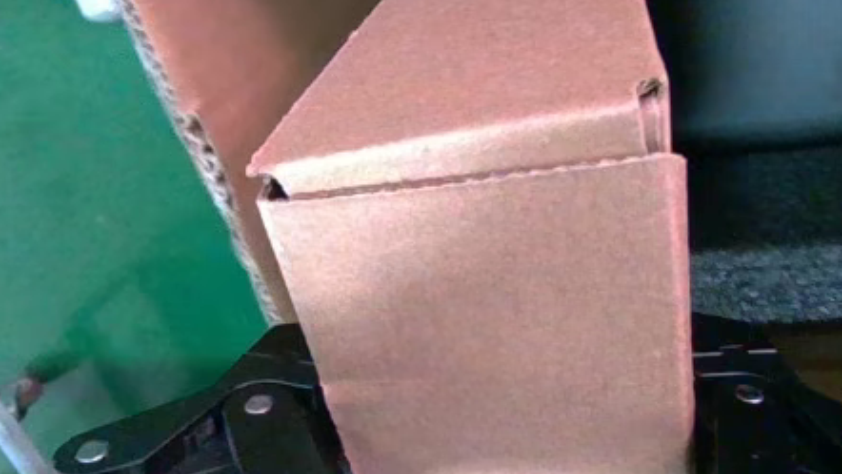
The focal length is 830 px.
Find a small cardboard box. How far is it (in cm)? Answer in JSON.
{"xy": [467, 162], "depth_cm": 10.4}
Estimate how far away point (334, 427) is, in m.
0.133
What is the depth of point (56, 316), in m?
1.808
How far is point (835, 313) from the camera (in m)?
0.360
